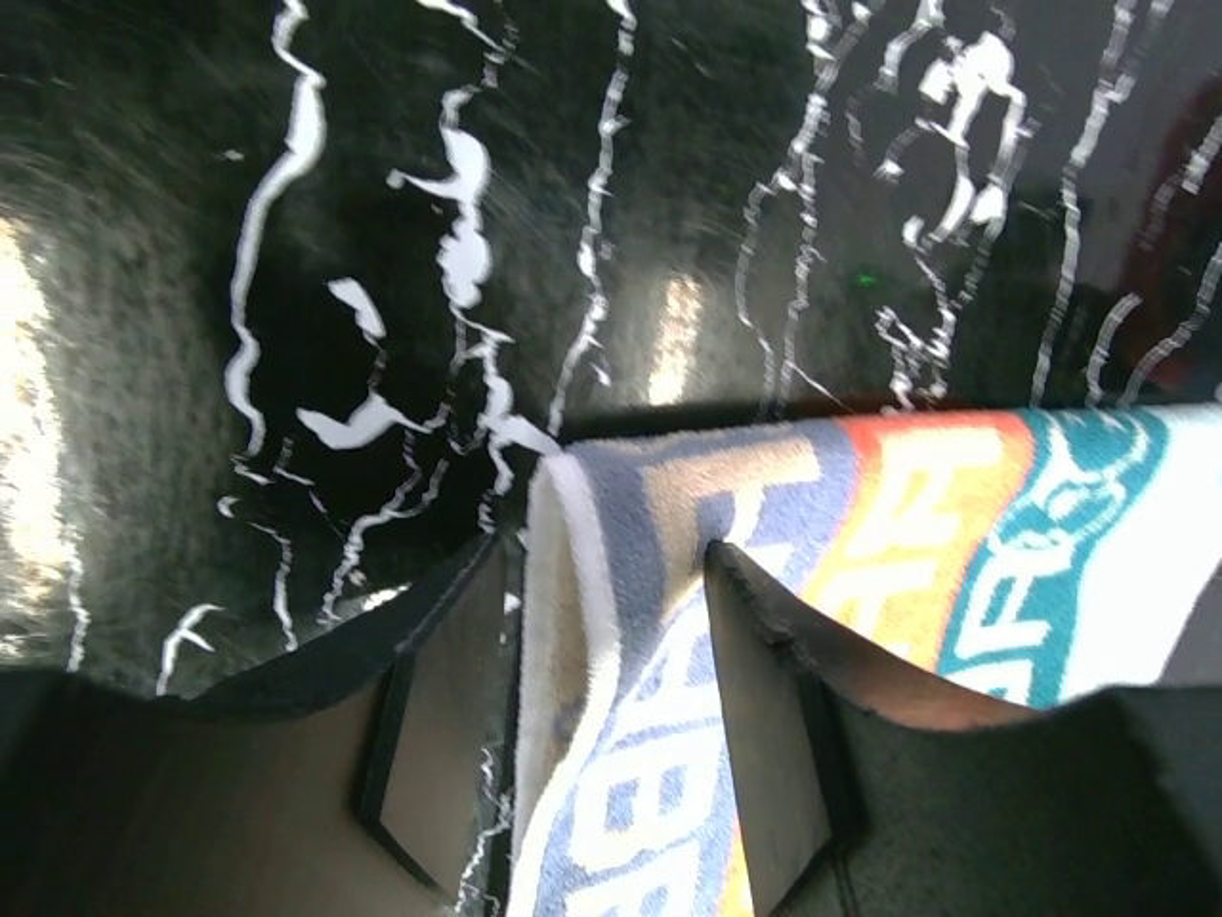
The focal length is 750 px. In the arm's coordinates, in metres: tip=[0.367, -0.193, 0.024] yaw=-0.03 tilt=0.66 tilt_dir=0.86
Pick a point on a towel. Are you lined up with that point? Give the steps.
Towel: at (1024, 553)
Going straight down, the gripper lands at: (604, 562)
Error right in the picture ~ 0.136 m
Error up in the picture ~ -0.028 m
Picture right, in the arm's axes = (cos(yaw), sin(yaw)) = (cos(-0.03), sin(-0.03)) = (1.000, -0.030)
Picture up, in the arm's axes = (-sin(yaw), cos(yaw)) = (0.030, 1.000)
Move = error right * picture right + error up * picture up = 0.136 * (1.000, -0.030) + (-0.028) * (0.030, 1.000) = (0.135, -0.032) m
Goal = tip + move = (0.367, -0.193) + (0.135, -0.032) = (0.502, -0.225) m
Length of the move = sqrt(0.135**2 + (-0.032)**2) = 0.139 m
Lined up (within 0.02 m)? 0.139 >= 0.02, so no
